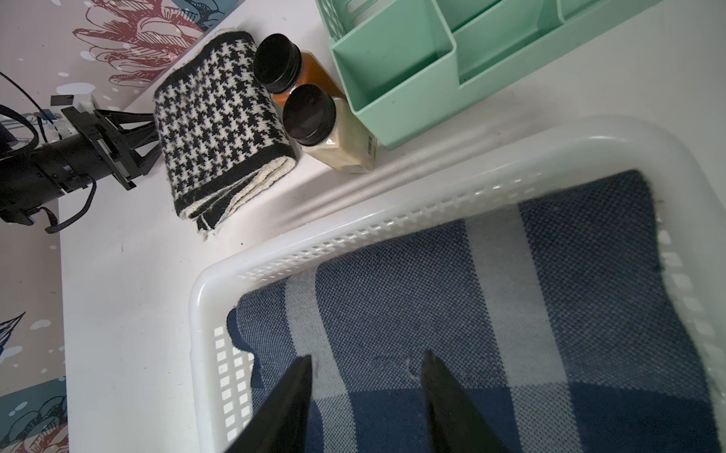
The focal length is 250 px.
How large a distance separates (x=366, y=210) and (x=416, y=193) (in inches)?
1.40

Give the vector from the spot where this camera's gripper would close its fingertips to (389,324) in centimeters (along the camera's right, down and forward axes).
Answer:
(1.8, 1.6, 8.7)

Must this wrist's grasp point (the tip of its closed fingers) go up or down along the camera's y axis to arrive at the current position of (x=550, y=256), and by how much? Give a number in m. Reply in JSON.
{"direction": "up", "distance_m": 0.034}

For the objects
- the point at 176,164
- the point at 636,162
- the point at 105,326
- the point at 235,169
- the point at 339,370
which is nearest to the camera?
the point at 636,162

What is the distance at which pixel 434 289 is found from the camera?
167mm

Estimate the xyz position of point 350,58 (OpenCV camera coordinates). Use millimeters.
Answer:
(-11, -137, 225)

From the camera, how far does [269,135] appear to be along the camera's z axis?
29.4 cm

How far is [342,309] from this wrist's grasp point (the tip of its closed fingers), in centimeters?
9.6

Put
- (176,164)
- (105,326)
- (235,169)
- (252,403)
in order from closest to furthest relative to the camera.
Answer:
(252,403) < (235,169) < (176,164) < (105,326)

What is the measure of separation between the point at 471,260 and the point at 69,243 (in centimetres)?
79.2

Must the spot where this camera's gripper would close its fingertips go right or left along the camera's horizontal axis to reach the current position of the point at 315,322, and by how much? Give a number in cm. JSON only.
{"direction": "left", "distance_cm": 3.7}

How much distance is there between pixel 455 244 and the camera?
0.523 feet

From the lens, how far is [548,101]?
0.739 feet

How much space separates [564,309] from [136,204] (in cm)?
60.8

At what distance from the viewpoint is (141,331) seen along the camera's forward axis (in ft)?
1.394

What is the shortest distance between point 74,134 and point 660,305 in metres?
0.573

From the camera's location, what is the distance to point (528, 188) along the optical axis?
0.537 feet

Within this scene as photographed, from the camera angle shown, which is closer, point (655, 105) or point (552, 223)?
point (552, 223)

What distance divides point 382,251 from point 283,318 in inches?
3.78

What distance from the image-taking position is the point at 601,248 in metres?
0.128

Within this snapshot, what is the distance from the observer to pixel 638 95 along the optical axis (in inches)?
7.95

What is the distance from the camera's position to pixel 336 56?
0.692 feet

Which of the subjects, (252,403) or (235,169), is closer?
(252,403)

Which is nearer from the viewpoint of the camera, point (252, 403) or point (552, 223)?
point (552, 223)

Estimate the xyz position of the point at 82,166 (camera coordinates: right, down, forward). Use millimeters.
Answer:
(-369, -71, 333)

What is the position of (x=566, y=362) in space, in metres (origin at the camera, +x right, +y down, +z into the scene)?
(0.115, 0.073, 0.143)

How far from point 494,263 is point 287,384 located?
12.6cm
